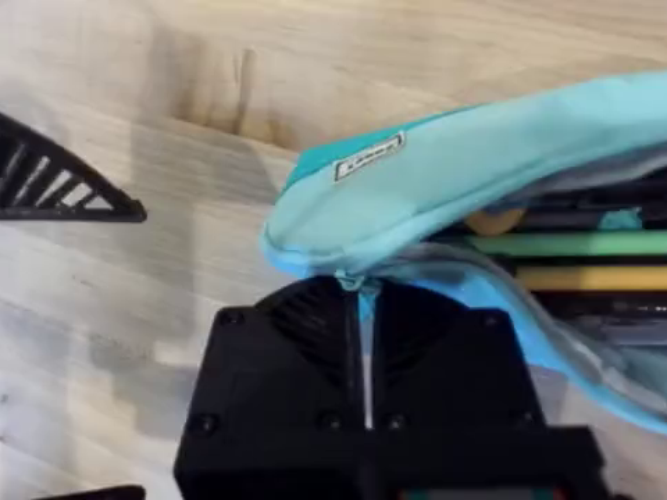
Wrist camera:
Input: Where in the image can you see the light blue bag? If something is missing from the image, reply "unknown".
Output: (562, 132)
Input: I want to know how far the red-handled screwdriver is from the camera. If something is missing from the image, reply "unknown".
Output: unknown
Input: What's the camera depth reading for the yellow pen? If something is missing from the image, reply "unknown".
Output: approximately 20.7 centimeters
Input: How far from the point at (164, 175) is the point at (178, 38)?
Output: approximately 7.6 centimeters
